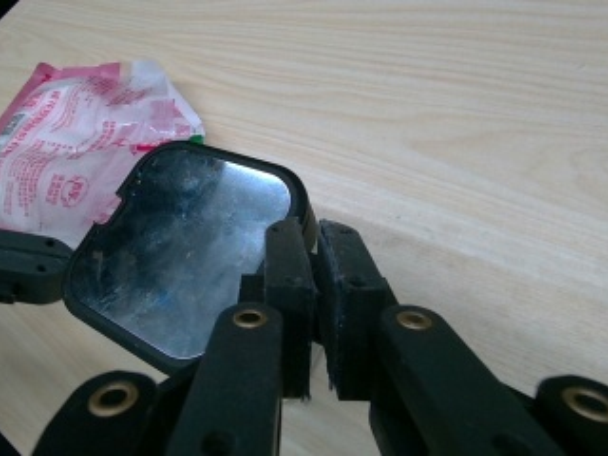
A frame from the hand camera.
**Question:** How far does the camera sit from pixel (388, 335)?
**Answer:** 68 mm

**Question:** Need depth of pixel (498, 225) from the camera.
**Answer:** 202 mm

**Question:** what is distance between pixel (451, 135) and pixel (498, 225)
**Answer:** 58 mm

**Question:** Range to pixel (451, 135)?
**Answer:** 231 mm

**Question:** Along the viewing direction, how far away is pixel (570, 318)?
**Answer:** 177 mm

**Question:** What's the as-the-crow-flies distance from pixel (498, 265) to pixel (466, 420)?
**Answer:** 159 mm

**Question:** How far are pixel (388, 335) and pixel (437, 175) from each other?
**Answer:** 169 mm

